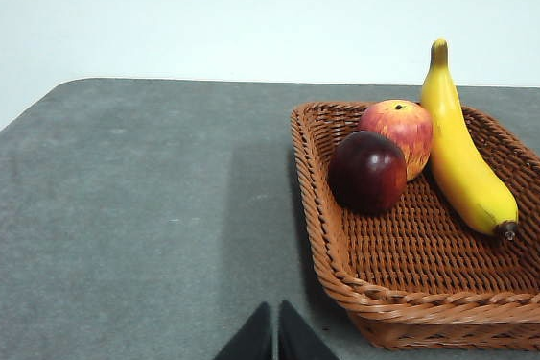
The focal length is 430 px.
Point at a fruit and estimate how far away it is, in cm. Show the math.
Position in the image: (399, 120)
Edges: (377, 103), (428, 157)
Apparent size = √((428 − 377)² + (157 − 103)²) = 74 px
Real size ≈ 6.7 cm
Depth = focal length × real size / apparent size = 430 × 6.7 / 74 = 38.9 cm
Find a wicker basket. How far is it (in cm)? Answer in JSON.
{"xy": [418, 280], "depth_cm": 29.7}
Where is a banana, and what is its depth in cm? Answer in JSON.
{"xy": [478, 195], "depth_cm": 32.8}
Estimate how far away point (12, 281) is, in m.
0.293
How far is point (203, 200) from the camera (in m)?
0.390
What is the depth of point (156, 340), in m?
0.258
